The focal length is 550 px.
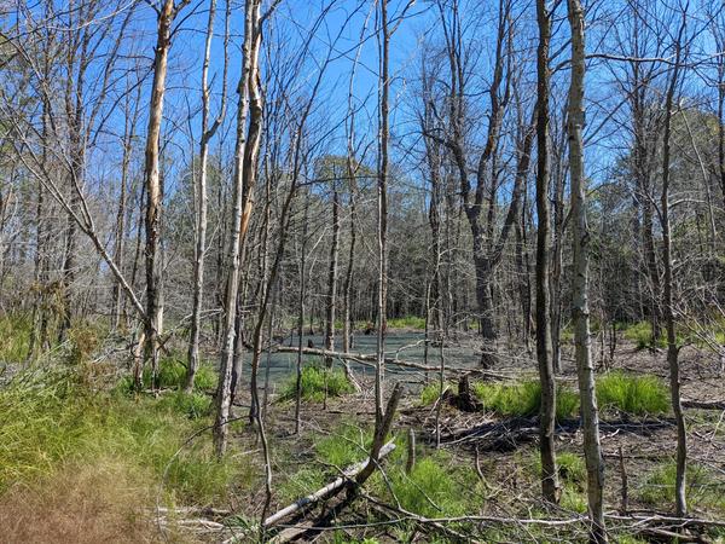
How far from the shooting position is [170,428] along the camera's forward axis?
5.37m

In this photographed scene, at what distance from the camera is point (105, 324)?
7.12 meters

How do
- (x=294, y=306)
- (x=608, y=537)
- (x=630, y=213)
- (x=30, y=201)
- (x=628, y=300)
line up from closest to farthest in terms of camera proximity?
(x=608, y=537), (x=630, y=213), (x=30, y=201), (x=628, y=300), (x=294, y=306)

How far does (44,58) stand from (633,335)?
18749 mm

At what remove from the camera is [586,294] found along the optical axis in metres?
2.48

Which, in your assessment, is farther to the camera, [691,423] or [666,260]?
[691,423]

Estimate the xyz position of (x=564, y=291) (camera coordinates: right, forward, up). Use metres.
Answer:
(4.35, 11.77, -0.43)

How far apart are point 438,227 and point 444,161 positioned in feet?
3.07

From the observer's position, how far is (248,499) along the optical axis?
163 inches

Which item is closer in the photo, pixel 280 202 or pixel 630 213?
pixel 630 213

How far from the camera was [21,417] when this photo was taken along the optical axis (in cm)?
391

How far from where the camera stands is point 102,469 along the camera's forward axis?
3.53 metres

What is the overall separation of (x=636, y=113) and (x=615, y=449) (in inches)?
130

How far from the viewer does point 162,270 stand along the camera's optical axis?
9.07 metres

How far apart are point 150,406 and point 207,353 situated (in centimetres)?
553

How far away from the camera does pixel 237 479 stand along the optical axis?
4496 mm

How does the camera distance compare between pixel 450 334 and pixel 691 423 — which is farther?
pixel 450 334

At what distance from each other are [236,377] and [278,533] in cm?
406

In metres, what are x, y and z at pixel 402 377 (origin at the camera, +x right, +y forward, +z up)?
(0.78, 10.52, -2.03)

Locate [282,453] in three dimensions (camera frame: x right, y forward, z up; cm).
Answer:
(-80, 545, -181)

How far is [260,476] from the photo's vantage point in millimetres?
4637

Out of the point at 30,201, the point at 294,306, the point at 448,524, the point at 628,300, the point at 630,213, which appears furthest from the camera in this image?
the point at 294,306

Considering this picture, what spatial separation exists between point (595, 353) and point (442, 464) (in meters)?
9.78
